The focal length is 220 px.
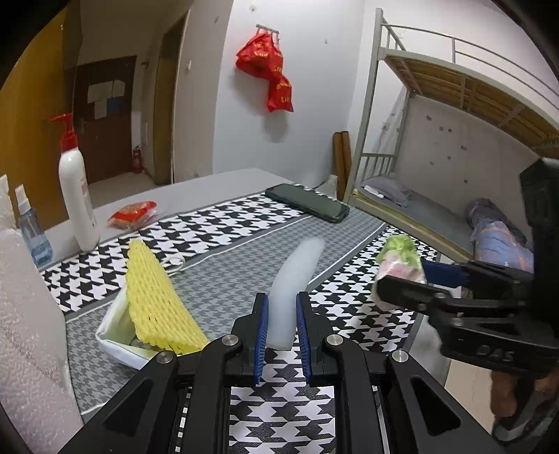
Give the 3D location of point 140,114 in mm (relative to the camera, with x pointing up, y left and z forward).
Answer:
(2063, 2239, 2426)

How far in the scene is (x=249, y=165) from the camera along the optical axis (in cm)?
148.9

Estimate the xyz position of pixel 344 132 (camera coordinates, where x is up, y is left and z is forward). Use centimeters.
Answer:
(120.7, -69.0, 206.5)

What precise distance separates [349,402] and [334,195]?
225.9 centimetres

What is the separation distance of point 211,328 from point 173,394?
12.9 cm

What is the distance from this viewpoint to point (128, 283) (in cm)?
12.2

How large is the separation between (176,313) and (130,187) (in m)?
3.043

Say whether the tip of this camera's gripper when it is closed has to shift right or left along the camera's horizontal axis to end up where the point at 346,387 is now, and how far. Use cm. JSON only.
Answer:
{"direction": "right", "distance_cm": 2.0}

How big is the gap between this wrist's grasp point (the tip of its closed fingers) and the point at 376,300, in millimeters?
74

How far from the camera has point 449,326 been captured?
7.5 cm

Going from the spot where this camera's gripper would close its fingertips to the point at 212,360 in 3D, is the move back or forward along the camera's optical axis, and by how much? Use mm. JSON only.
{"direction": "back", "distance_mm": 67}

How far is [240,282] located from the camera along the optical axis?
0.229 meters

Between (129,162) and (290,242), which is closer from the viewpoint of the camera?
(290,242)

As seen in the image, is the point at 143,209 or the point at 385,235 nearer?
the point at 143,209

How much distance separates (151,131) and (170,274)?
111.82 inches

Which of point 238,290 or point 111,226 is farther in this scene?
point 111,226

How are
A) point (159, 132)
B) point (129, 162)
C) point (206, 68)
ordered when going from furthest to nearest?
point (129, 162) > point (159, 132) > point (206, 68)

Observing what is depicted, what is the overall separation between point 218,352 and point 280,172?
1794 mm

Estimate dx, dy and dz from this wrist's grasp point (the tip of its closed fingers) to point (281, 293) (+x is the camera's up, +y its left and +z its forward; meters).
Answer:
(0.004, 0.000, 0.000)

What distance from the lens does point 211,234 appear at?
11.71 inches

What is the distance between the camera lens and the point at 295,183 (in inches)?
20.64

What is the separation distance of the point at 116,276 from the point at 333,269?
0.890 feet

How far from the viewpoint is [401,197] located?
1.372 m

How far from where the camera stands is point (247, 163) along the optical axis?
4.792ft

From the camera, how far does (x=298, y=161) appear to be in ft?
6.009

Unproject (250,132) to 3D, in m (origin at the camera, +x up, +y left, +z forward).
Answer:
(0.765, 0.211, 1.335)

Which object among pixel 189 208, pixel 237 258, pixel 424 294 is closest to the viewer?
pixel 424 294
